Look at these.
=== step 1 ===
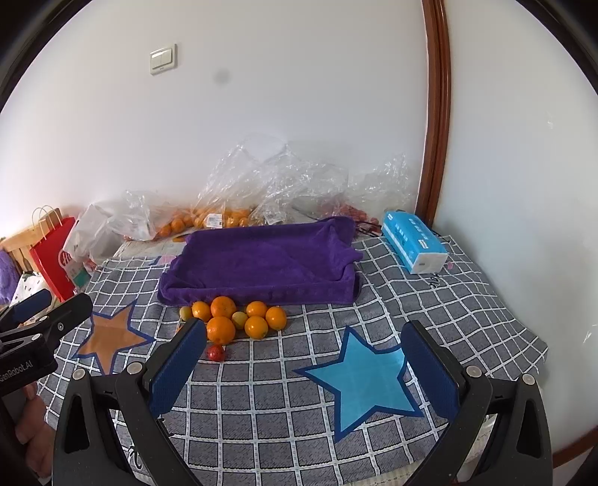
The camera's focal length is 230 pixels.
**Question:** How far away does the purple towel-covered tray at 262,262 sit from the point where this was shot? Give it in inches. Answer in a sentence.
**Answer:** The camera is separated from the purple towel-covered tray at 262,262 by 18.2 inches.

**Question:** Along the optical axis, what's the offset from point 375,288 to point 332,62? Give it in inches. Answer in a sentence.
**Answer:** Point 332,62 sits deeper in the scene than point 375,288, by 2.7 inches.

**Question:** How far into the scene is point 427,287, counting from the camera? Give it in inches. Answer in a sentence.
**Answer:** The picture puts point 427,287 at a depth of 15.1 inches.

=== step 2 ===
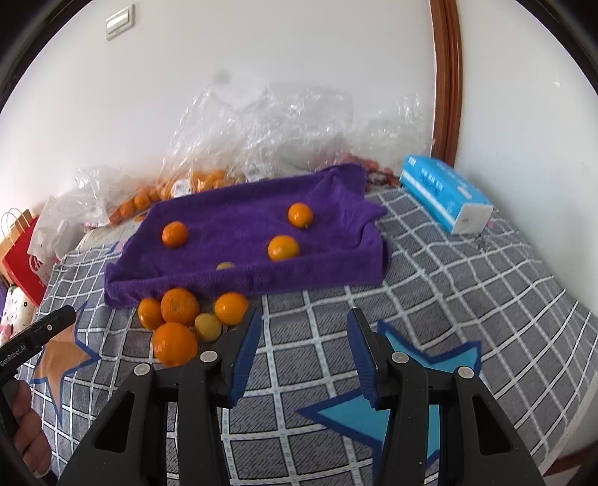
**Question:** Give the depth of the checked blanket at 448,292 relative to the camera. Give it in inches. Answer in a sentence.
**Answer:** The camera sees the checked blanket at 448,292 at a depth of 8.2 inches.

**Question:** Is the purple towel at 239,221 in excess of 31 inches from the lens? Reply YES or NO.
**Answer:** NO.

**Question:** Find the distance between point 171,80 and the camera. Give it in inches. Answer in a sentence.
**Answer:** From where the picture was taken, point 171,80 is about 13.3 inches away.

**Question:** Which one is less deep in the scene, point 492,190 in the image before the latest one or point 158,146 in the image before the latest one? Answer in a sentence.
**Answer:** Comparing how far point 492,190 in the image before the latest one and point 158,146 in the image before the latest one are from the camera, the nearer is point 492,190 in the image before the latest one.

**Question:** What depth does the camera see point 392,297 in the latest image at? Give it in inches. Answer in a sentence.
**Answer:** Seen from the camera, point 392,297 in the latest image lies at a depth of 8.5 inches.

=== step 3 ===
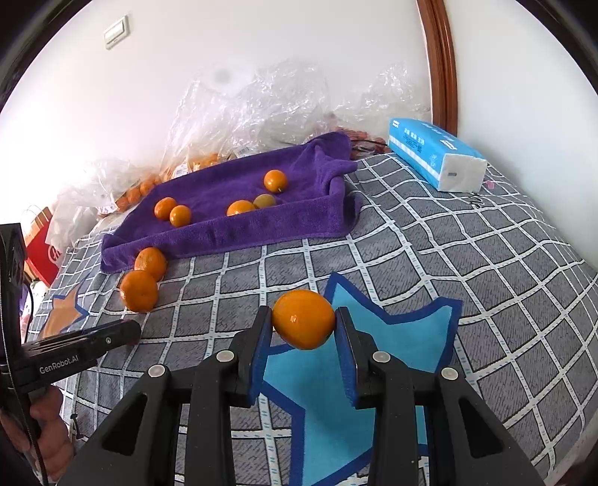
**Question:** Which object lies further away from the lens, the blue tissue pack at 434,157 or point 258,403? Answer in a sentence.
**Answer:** Checking the blue tissue pack at 434,157 against point 258,403, the farther from the camera turns out to be the blue tissue pack at 434,157.

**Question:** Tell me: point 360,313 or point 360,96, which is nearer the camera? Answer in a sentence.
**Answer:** In the depth comparison of point 360,313 and point 360,96, the closer one is point 360,313.

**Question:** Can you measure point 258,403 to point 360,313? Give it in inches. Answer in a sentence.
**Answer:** The distance from point 258,403 to point 360,313 is 3.6 inches.

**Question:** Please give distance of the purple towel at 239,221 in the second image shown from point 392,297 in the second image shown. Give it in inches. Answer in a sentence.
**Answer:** The straight-line distance between the purple towel at 239,221 in the second image shown and point 392,297 in the second image shown is 9.5 inches.

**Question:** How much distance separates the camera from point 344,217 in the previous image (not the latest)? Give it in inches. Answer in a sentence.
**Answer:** The picture puts point 344,217 in the previous image (not the latest) at a depth of 12.0 inches.

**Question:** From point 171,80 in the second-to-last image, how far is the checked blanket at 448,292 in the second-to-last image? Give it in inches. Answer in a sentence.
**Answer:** The segment joining point 171,80 in the second-to-last image and the checked blanket at 448,292 in the second-to-last image has a length of 25.0 inches.

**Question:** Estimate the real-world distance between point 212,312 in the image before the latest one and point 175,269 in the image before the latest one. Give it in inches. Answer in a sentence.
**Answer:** In the real scene, point 212,312 in the image before the latest one and point 175,269 in the image before the latest one are separated by 3.7 inches, point to point.

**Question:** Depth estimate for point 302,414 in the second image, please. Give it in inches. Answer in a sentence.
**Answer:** The estimated depth of point 302,414 in the second image from the camera is 5.5 inches.

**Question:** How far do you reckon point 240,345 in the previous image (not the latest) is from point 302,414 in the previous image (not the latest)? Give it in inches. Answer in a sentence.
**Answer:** The straight-line distance between point 240,345 in the previous image (not the latest) and point 302,414 in the previous image (not the latest) is 4.1 inches.

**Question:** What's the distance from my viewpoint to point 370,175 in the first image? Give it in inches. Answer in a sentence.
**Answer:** The depth at point 370,175 in the first image is 24.8 inches.

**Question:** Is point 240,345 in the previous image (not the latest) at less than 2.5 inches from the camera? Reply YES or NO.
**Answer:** NO.

